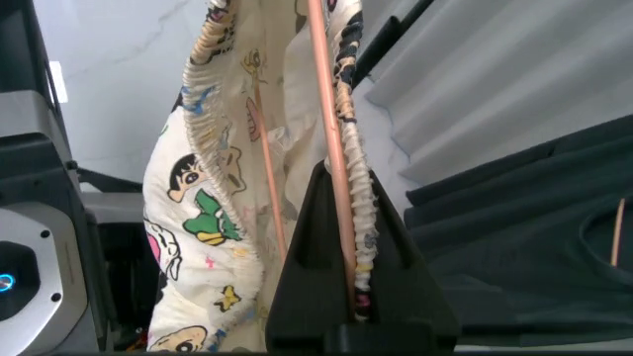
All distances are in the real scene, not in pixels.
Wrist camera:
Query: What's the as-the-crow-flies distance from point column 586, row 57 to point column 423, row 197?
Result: ~23.6 inches
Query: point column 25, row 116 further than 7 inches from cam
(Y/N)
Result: Y
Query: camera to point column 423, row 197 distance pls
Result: ~34.7 inches
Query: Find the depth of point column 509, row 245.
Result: ~19.8 inches
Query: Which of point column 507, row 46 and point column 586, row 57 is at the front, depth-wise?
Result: Point column 586, row 57
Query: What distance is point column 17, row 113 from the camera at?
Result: ~12.2 inches
